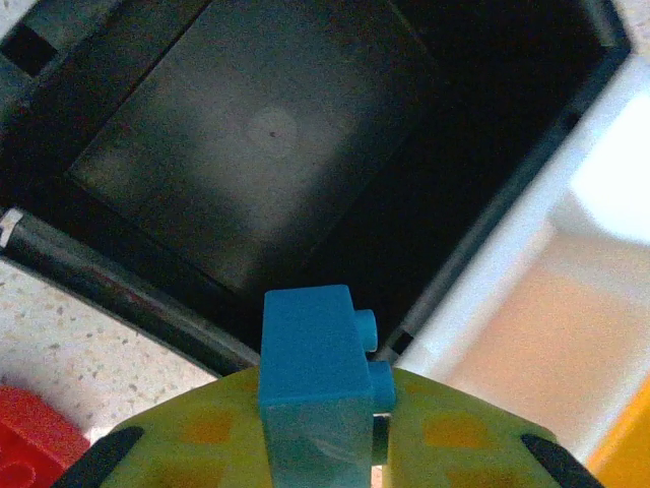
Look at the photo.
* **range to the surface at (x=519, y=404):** 19.7 cm
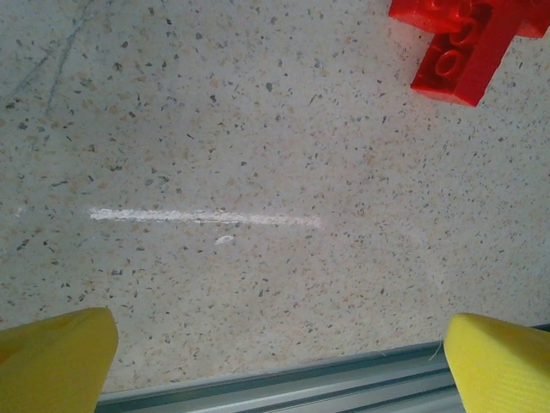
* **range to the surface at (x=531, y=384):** 6.3 cm
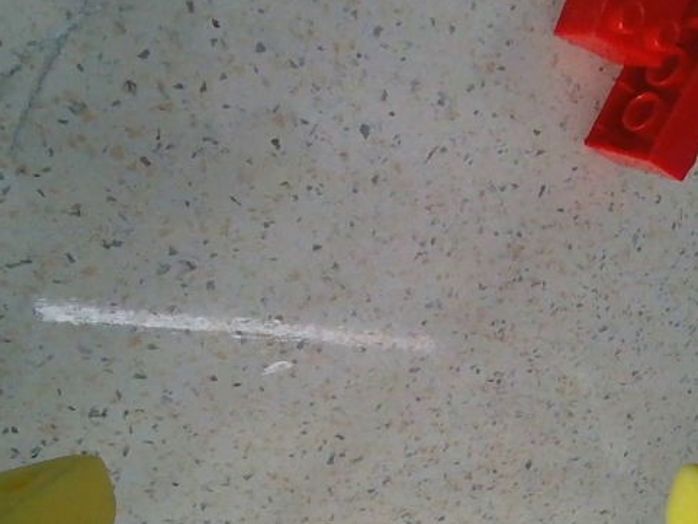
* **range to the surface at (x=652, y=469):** 29.0 cm
